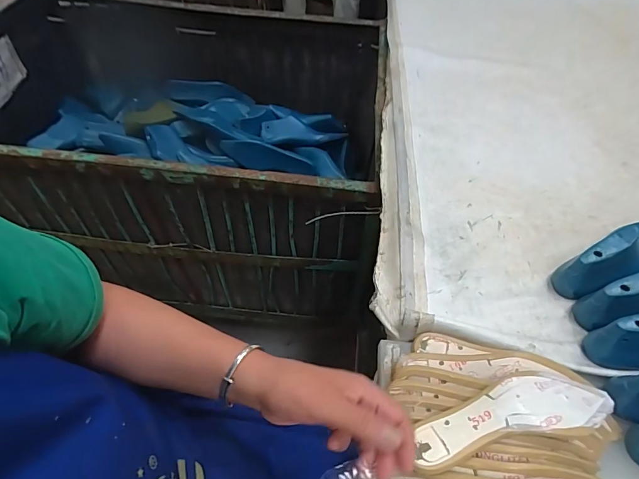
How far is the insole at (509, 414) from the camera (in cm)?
41.0
